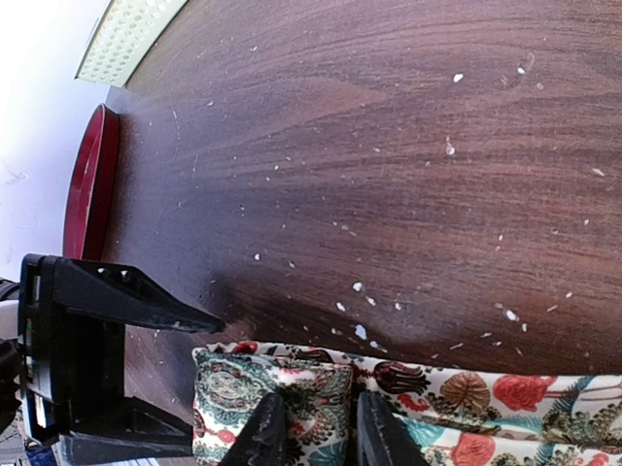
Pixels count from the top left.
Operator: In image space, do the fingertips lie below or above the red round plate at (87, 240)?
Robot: below
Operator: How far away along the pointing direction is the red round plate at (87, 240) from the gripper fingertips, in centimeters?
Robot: 23.2
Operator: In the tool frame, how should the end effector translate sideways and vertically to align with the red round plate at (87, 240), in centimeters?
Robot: 27.0 left and 5.2 down
